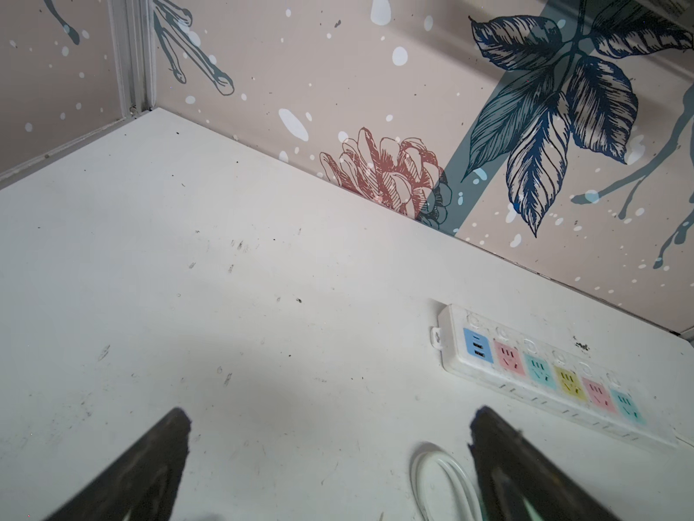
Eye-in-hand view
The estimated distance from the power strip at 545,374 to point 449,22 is 0.452 m.
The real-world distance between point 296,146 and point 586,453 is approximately 0.573 m.
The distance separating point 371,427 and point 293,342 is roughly 0.104 m.
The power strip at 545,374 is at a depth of 0.369 m.
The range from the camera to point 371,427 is 0.273 m.
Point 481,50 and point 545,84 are 0.109 m apart.
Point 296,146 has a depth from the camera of 0.535 m.
